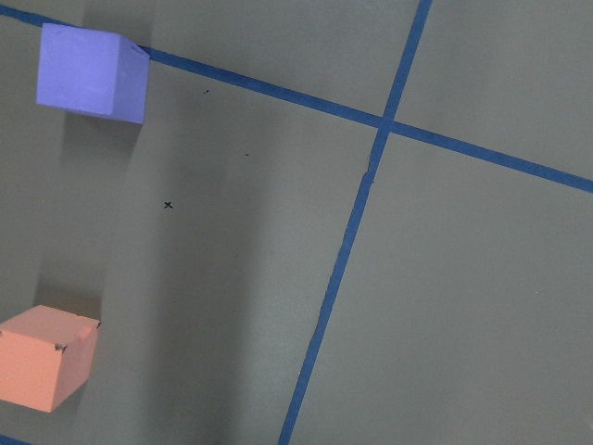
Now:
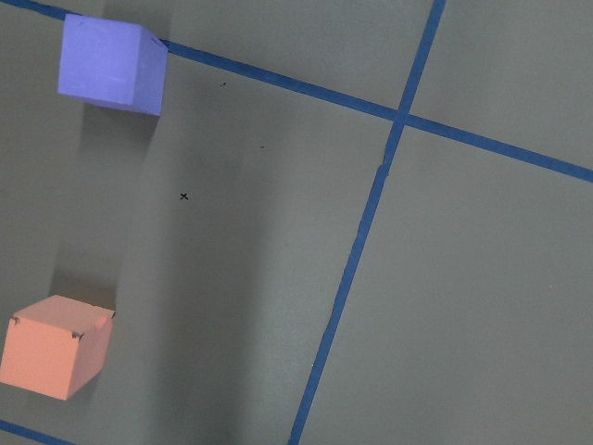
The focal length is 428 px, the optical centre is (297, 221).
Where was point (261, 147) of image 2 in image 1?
[246, 155]
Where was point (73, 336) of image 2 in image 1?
[56, 348]
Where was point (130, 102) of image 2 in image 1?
[109, 111]
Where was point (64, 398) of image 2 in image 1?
[49, 410]
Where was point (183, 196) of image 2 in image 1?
[167, 204]
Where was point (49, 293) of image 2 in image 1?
[33, 303]
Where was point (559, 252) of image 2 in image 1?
[544, 258]
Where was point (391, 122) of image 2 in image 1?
[376, 129]
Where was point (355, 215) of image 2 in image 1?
[340, 223]
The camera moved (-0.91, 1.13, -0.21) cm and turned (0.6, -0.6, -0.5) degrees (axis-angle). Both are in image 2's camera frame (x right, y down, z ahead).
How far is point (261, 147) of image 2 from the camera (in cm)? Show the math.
Match in image 1: (246, 155)
Lens distortion: small
With the camera's turn undone = (246, 155) rotated by (-0.6, 0.6, 0.5) degrees = (251, 159)
Parallax in y = 159 − 147 = 12 px
Pixels from centre = 159 − 221 = -62 px
Depth = (focal length × move down − pixels from centre × move ahead) / parallax = (428 × 1.13 − (-62) × (-0.21)) / 12 = (483.64 − 13.02) / 12 = 470.62 / 12 = 39.2 cm
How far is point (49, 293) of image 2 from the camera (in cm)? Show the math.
Match in image 1: (33, 303)
Lens distortion: small
With the camera's turn undone = (33, 303) rotated by (-0.6, 0.6, 0.5) degrees = (38, 305)
Parallax in y = 305 − 293 = 12 px
Pixels from centre = 305 − 221 = 84 px
Depth = (focal length × move down − pixels from centre × move ahead) / parallax = (428 × 1.13 − 84 × (-0.21)) / 12 = (483.64 − (-17.64)) / 12 = 501.28 / 12 = 41.8 cm
